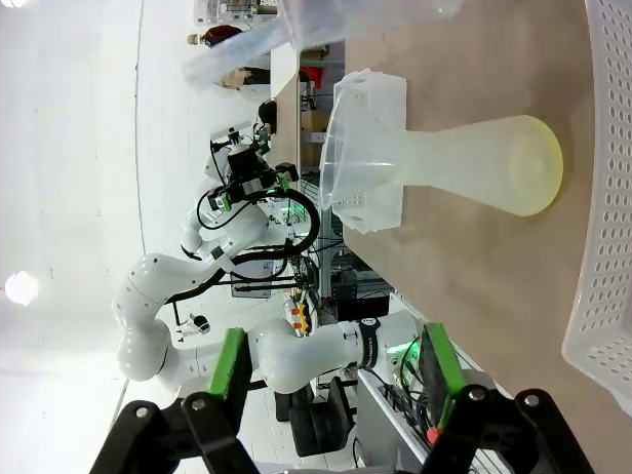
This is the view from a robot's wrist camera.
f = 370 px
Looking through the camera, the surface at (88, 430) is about 2.69 m away.
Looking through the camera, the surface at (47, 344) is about 3.77 m away.
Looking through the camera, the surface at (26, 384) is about 3.01 m away.
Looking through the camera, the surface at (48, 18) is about 3.21 m away.
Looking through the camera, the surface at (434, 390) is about 0.11 m away.
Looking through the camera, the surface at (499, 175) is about 0.29 m away.
